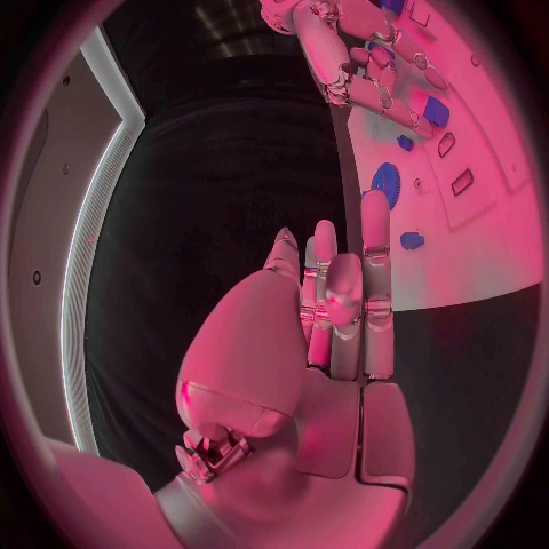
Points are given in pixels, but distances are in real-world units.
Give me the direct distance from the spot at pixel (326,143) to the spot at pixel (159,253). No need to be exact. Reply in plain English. Straight-line distance, the spot at pixel (326,143) to the spot at pixel (159,253): 37 inches.
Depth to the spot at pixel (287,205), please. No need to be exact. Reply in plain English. The spot at pixel (287,205) sits 24 inches from the camera.
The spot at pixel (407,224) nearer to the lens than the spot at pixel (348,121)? Yes
